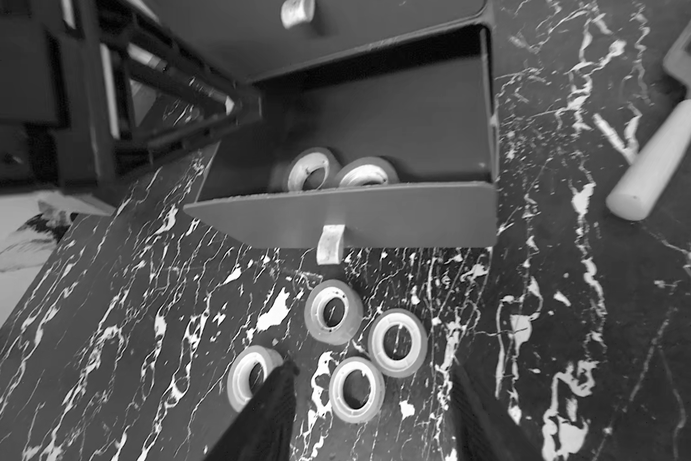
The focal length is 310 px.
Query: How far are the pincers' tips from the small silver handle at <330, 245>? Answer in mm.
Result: Measured from the fingertips, the small silver handle at <330, 245> is 92 mm away.
